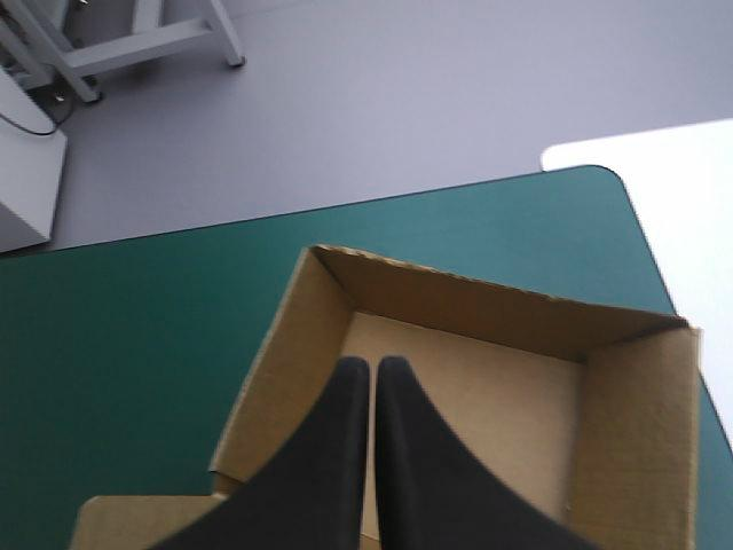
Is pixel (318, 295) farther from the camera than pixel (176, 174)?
nope
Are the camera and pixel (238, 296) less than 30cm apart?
nope
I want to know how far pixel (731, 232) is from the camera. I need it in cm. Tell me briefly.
52.4cm, roughly.
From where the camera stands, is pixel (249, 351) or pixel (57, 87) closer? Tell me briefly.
Closer: pixel (249, 351)
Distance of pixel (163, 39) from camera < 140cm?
yep
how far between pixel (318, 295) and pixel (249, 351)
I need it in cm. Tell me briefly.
roughly 11.4cm
